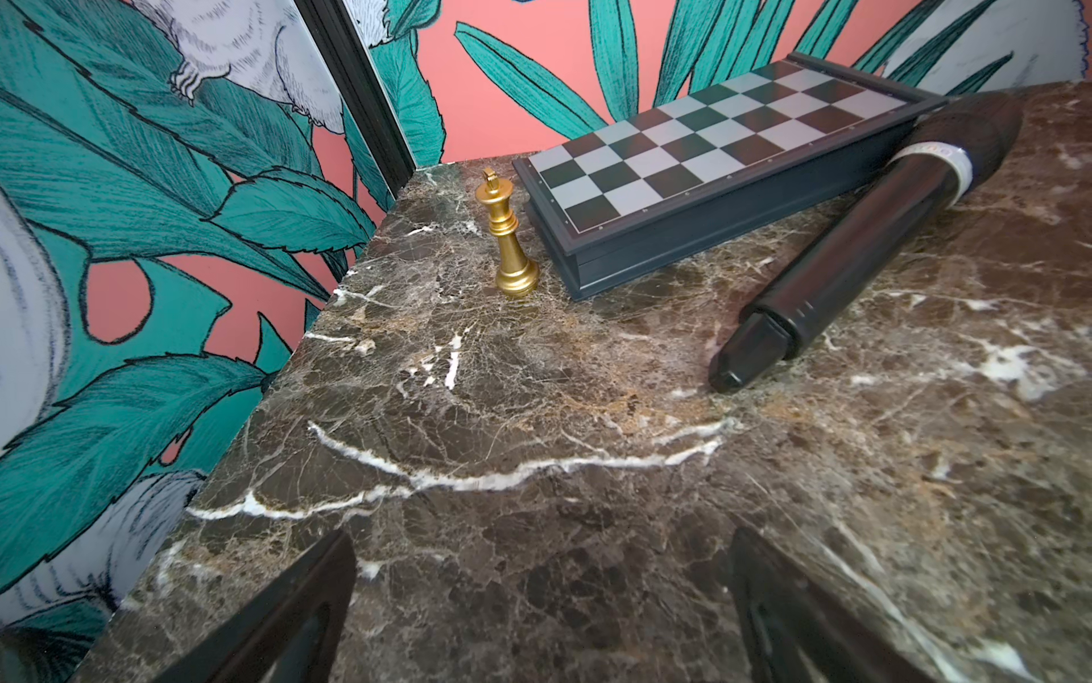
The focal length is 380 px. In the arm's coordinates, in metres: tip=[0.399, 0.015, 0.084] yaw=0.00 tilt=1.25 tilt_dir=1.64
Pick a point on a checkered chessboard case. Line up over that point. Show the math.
Checkered chessboard case: at (718, 162)
Where the gripper would land: (574, 611)
Error right in the image ≈ 0.113 m
Error up in the image ≈ 0.211 m
Image right, in the arm's axes = (cos(yaw), sin(yaw)) = (cos(0.00), sin(0.00)) = (1.000, 0.000)
Image up, in the arm's axes = (-sin(yaw), cos(yaw)) = (0.000, 1.000)
Move = error right × image right + error up × image up = 0.113 × (1.000, 0.000) + 0.211 × (0.000, 1.000) = (0.113, 0.211) m
Goal = tip + move = (0.399, 0.015) + (0.113, 0.211) = (0.512, 0.226) m
Distance to move = √(0.113² + 0.211²) = 0.239 m
Lined up to begin with (within 0.02 m)? 0.239 ≥ 0.02, so no
